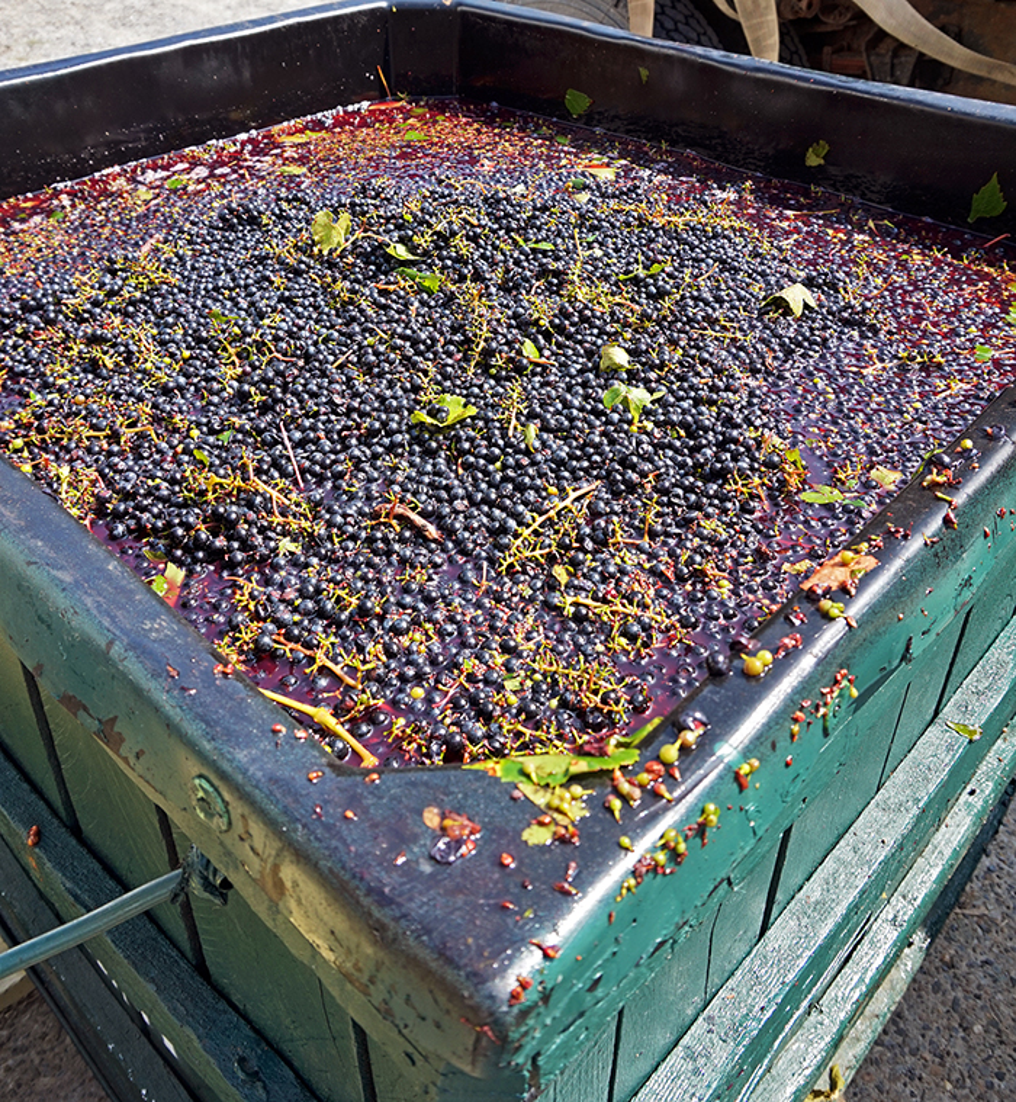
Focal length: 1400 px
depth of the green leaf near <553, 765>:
0.686 metres
